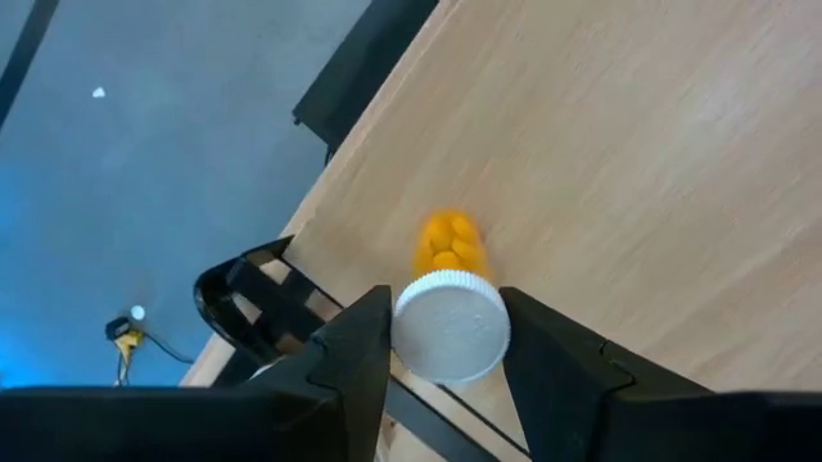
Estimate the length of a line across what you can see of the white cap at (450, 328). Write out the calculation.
Actual size ≈ 2.6 cm
Edge pixels: (450, 270), (450, 383)
Size in pixels = 383 - 270 = 113 px
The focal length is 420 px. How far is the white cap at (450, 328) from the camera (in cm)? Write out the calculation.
Distance from the camera = focal length · actual size / size in pixels = 420 · 2.6 / 113 = 9.7 cm
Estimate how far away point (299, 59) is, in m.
1.167
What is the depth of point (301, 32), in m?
1.153
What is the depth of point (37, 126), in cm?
137.0
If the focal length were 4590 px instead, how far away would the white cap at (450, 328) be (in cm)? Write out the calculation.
Distance from the camera = focal length · actual size / size in pixels = 4590 · 2.6 / 113 = 105.6 cm
